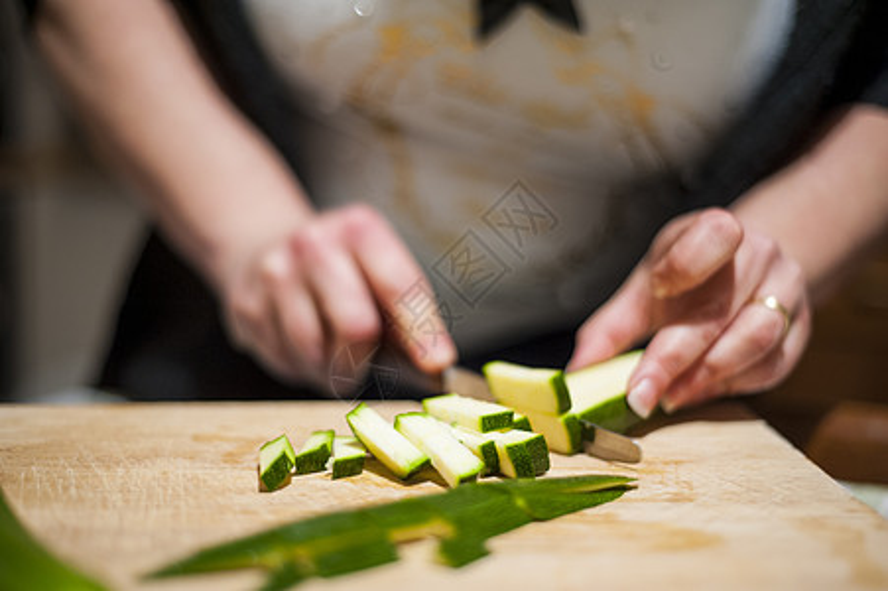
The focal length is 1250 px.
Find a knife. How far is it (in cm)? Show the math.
Position in the image: (483, 393)
Edge pixels: (377, 357), (640, 456)
Apparent span = √((640 − 377)² + (456 − 357)²) = 281 px
Physical span ≈ 11.5 cm
Distance from the camera = focal length × physical span ÷ apparent span = 1250 × 11.5 ÷ 281 = 51.2 cm
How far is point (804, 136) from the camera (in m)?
0.58
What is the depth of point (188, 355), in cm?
59.5
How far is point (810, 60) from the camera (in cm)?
55.1
